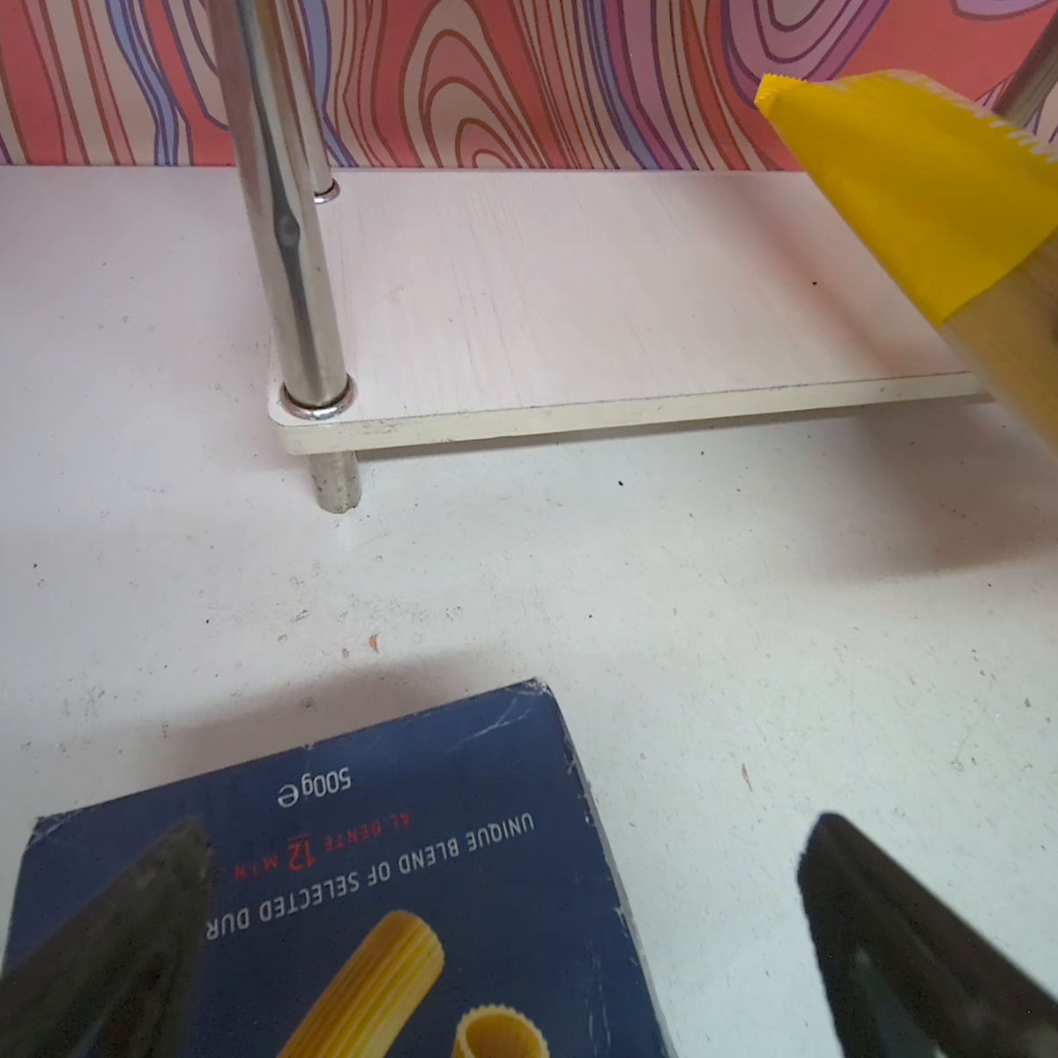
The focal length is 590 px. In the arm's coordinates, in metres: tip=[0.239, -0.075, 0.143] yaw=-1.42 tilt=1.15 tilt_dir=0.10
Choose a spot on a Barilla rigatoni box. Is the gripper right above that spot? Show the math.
Barilla rigatoni box: pixel (420, 920)
Going straight down, the gripper lands at: (471, 921)
Gap right in the picture ≈ -0.013 m
Gap up in the picture ≈ 0.001 m
Picture right, in the arm's axes = (cos(yaw), sin(yaw)) = (cos(-1.42), sin(-1.42)) = (0.150, -0.989)
Picture up, in the arm's axes = (-sin(yaw), cos(yaw)) = (0.989, 0.150)
Move = gap right × picture right + gap up × picture up = -0.013 × (0.150, -0.989) + 0.001 × (0.989, 0.150) = (-0.001, 0.013) m
Target = tip + move = (0.239, -0.075) + (-0.001, 0.013) = (0.238, -0.062) m
Length of the move = √((-0.001)² + 0.013²) = 0.013 m
Lined up (within 0.02 m)? 0.013 < 0.02, so yes
